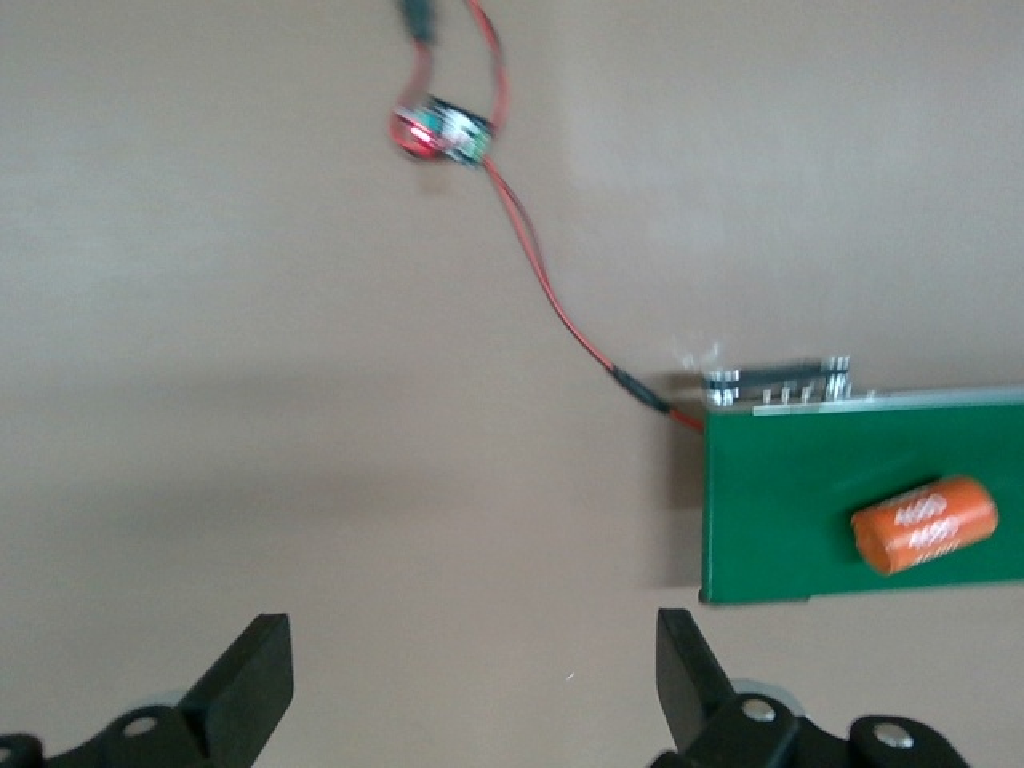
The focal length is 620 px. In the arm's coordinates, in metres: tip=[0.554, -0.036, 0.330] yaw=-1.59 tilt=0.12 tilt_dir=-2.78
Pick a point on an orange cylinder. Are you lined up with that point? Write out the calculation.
Orange cylinder: pixel (916, 527)
Spot straight below the gripper: (484, 385)
Error right in the picture: about 0.300 m
Error up in the picture: about -0.090 m
Picture right, in the arm's axes = (cos(yaw), sin(yaw)) = (cos(-1.59), sin(-1.59)) = (-0.019, -1.000)
Picture up, in the arm's axes = (-sin(yaw), cos(yaw)) = (1.000, -0.019)
Move = error right * picture right + error up * picture up = 0.300 * (-0.019, -1.000) + (-0.090) * (1.000, -0.019) = (-0.096, -0.298) m
Goal = tip + move = (0.554, -0.036) + (-0.096, -0.298) = (0.458, -0.334) m
Distance to move = sqrt((-0.096)^2 + (-0.298)^2) = 0.313 m
Lined up (within 0.02 m)? 0.313 >= 0.02, so no
